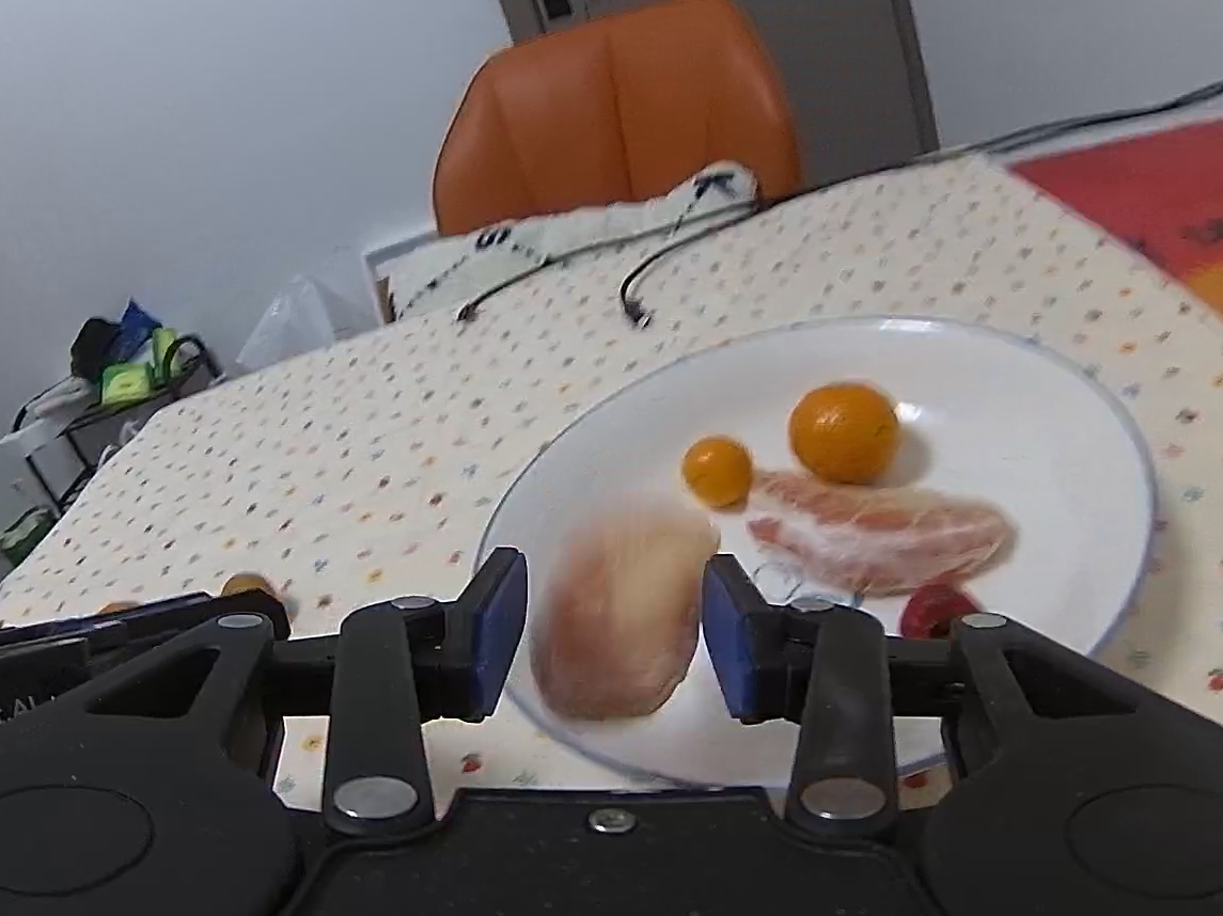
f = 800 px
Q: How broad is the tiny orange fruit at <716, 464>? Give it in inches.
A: Something like 1.0 inches.
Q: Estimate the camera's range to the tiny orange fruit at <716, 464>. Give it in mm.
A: 278 millimetres, roughly.
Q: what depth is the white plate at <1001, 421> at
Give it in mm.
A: 252 millimetres or so.
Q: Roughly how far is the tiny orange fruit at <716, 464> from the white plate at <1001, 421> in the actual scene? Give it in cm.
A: Somewhere around 10.2 centimetres.
